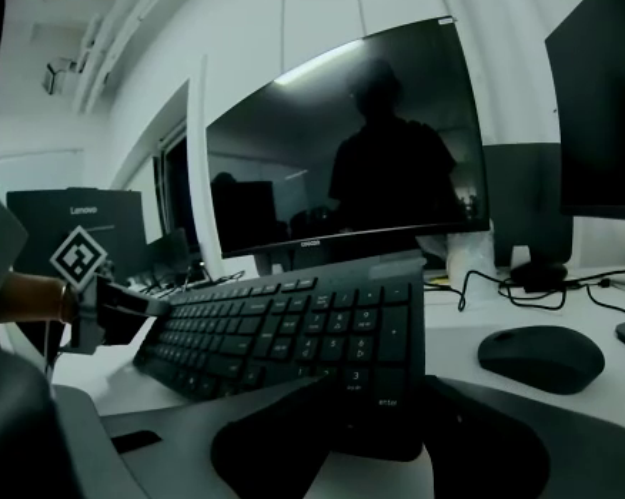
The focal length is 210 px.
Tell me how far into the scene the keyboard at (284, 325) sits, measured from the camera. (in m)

0.122 meters from the camera.

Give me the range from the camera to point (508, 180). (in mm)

The depth is 276 millimeters.

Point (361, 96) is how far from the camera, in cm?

Roughly 31.5 centimeters.

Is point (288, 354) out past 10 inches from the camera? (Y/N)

N

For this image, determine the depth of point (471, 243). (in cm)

26.0 centimeters or so.

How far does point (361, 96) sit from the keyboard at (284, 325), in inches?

It comes to 14.3 inches.

